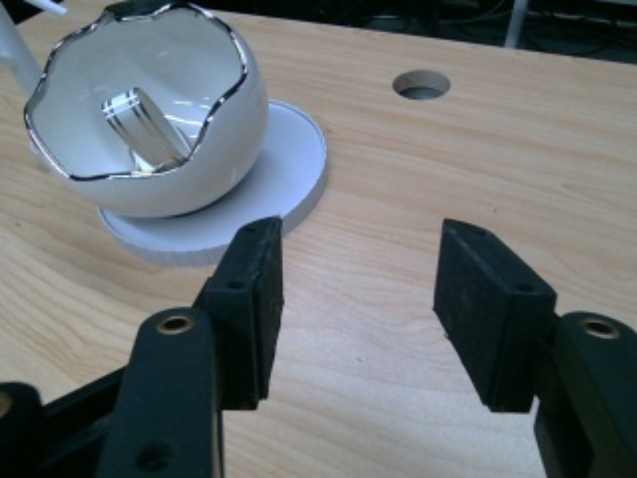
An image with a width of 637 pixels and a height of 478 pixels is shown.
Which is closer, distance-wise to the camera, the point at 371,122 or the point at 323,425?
the point at 323,425

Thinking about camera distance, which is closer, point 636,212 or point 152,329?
point 152,329

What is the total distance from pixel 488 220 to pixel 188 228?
0.190 metres

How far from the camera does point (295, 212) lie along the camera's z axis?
0.278 m

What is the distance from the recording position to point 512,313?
7.3 centimetres

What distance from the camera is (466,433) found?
7.56 inches

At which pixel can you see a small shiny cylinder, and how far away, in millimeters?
[144, 128], 199 millimeters

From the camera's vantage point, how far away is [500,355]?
76 mm

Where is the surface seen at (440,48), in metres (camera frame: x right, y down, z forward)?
(0.118, -0.183, 0.412)

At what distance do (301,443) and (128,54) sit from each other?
25.8 centimetres

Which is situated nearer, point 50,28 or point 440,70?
point 440,70

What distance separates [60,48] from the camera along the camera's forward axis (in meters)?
0.260

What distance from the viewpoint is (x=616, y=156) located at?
29.3cm

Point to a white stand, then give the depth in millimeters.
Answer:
(289, 170), 301 millimeters

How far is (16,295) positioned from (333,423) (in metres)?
0.216

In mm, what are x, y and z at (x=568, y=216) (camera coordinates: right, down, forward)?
(155, -14, 264)

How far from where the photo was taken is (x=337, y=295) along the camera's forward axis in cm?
24.6

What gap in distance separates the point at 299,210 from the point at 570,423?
8.86 inches

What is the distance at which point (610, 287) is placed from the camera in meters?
0.230
